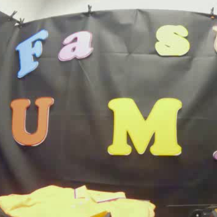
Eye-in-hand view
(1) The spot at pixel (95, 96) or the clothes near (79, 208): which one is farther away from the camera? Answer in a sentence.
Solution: Between the clothes near (79, 208) and the spot at pixel (95, 96), the one that lies farther from the camera is the spot at pixel (95, 96).
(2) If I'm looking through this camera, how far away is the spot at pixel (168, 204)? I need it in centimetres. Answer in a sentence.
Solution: The spot at pixel (168, 204) appears at a camera distance of 88.4 centimetres.
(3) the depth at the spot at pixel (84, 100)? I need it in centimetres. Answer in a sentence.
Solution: The spot at pixel (84, 100) appears at a camera distance of 104.6 centimetres.
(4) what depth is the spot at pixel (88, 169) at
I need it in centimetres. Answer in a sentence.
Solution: The spot at pixel (88, 169) appears at a camera distance of 100.7 centimetres.
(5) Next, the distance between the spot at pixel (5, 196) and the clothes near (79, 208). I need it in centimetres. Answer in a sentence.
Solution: The distance from the spot at pixel (5, 196) to the clothes near (79, 208) is 23.3 centimetres.
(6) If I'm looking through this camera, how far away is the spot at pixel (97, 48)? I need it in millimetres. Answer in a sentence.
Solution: From the lens, the spot at pixel (97, 48) is about 1059 millimetres away.
